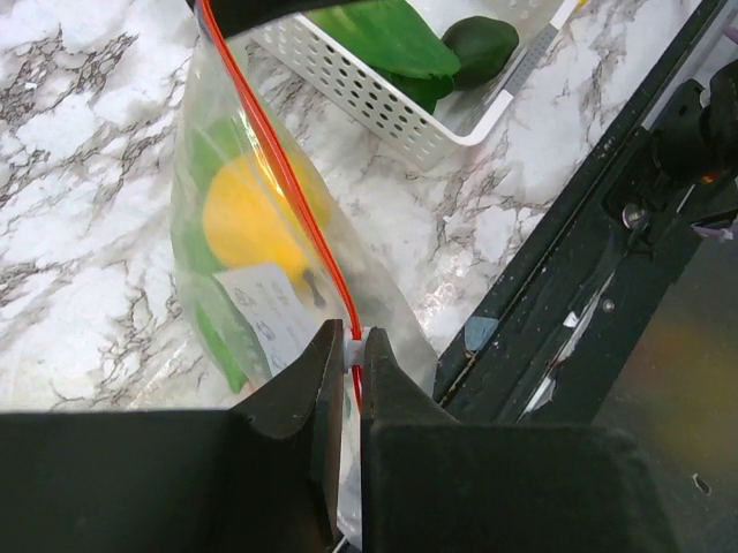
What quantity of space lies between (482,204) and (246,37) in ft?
0.857

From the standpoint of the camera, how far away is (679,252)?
0.467 m

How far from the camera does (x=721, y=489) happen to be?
1.448 ft

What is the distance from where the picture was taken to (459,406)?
1.303 ft

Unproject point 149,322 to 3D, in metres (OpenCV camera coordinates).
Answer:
(-0.173, 0.031, 0.349)

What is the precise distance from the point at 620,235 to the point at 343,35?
1.079ft

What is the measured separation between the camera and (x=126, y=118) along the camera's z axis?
1.200ft

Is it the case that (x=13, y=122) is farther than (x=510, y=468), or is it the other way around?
(x=13, y=122)

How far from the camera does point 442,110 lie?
0.428 m

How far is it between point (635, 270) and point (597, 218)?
0.065m

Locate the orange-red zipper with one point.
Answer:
[283, 173]

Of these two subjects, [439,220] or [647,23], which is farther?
[647,23]

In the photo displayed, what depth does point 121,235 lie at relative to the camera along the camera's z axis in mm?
353

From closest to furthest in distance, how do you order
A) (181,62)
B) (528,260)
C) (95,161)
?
(95,161)
(181,62)
(528,260)

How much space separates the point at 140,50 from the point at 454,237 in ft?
1.033

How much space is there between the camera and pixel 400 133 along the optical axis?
1.241 ft

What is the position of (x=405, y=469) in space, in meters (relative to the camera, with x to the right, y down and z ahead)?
(0.002, 0.013, 0.030)

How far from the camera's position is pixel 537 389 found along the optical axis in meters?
0.413
